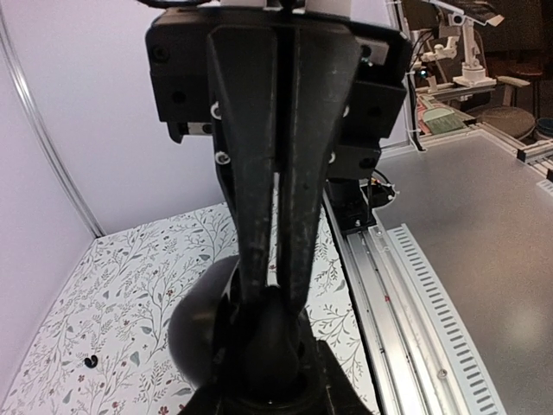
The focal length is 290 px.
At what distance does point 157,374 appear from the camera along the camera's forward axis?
14.54 inches

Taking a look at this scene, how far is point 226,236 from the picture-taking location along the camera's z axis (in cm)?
63.2

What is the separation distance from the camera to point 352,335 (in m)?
0.35

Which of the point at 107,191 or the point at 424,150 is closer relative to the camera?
the point at 424,150

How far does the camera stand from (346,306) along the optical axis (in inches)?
15.54

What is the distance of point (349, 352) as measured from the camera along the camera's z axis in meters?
0.33

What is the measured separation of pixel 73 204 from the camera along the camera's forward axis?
80.2 centimetres

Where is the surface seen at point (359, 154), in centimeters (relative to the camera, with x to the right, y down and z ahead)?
(3.7, -2.1, 12.1)

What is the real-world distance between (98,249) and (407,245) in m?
0.80

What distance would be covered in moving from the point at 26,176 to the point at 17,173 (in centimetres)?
3.2

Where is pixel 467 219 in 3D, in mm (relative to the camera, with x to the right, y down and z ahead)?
(350, 28, 453)

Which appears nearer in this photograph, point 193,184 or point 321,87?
point 321,87

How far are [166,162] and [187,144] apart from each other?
8.3 cm

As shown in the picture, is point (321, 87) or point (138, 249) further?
point (138, 249)

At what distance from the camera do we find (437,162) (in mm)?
636

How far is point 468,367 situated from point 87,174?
1.00 metres

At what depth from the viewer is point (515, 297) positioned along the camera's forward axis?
0.30m
